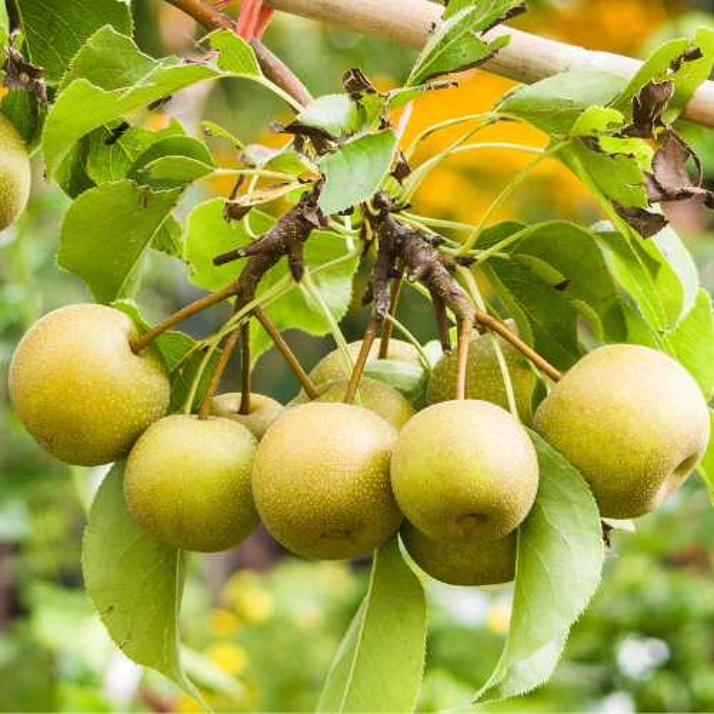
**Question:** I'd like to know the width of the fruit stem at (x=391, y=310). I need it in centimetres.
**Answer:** 0.4 centimetres wide.

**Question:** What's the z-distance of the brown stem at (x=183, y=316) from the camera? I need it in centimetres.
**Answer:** It's 52.1 centimetres away.

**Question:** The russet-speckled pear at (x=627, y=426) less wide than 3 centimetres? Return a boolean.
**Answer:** False

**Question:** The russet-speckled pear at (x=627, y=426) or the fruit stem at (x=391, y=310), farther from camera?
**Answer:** The fruit stem sits farther back.

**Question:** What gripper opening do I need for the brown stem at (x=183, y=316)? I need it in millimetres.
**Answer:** Just about 4 millimetres.

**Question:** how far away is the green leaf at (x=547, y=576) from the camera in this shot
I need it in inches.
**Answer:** That's 19.2 inches.

